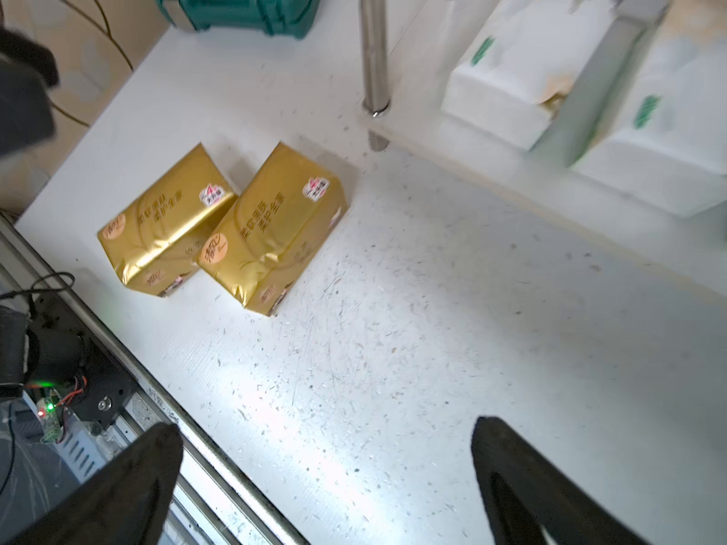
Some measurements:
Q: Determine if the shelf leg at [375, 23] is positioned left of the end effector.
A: No
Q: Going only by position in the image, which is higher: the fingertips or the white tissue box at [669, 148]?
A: The white tissue box at [669, 148]
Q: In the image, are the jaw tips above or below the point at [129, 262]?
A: Below
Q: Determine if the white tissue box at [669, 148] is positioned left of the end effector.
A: No
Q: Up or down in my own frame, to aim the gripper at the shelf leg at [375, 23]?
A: Up
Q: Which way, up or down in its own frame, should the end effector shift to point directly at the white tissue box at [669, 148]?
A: Up
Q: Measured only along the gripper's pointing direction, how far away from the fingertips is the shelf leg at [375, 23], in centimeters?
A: 23 centimeters
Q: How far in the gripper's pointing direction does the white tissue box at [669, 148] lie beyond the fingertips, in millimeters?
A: 165 millimeters
